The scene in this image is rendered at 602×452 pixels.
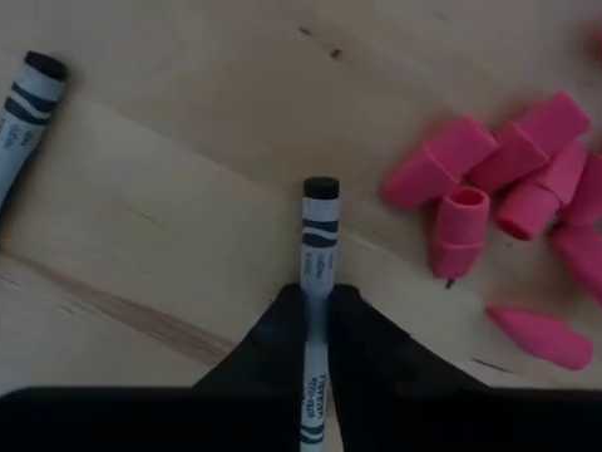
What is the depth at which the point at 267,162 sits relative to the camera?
92 mm

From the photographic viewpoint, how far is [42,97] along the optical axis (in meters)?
0.08

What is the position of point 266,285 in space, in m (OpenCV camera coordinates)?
(-0.009, 0.015, 0.102)

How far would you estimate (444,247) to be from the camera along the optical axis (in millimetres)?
91

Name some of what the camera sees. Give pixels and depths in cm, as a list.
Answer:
- grey-white crayon (317, 239): 9.2 cm

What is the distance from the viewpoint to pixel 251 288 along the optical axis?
102 mm

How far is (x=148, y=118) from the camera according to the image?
0.09 m

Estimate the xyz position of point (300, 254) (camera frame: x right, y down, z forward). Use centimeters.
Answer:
(0.0, 0.7, 9.9)

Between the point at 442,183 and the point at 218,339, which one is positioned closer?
the point at 442,183

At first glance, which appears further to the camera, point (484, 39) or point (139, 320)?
point (139, 320)

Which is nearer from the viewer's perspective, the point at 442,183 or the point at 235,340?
the point at 442,183

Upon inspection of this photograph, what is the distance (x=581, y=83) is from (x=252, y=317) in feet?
0.29

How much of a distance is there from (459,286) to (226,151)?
65 millimetres

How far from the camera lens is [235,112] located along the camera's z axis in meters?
0.09

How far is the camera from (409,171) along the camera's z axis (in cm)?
8.6

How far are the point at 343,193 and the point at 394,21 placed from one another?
0.04 metres

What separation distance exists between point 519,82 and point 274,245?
2.48 inches

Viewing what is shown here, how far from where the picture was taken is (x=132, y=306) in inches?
4.08
